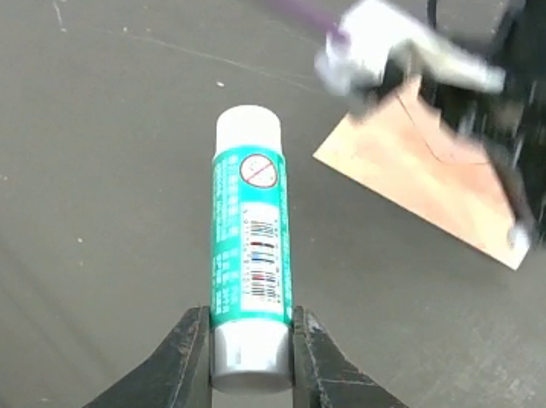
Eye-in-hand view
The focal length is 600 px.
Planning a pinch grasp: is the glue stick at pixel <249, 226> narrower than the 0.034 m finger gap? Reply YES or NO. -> YES
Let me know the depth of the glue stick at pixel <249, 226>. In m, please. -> About 0.144 m.
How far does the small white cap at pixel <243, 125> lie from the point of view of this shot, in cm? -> 15.6 cm or so.
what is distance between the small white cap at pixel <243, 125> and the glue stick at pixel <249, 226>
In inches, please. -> It's about 1.2 in.
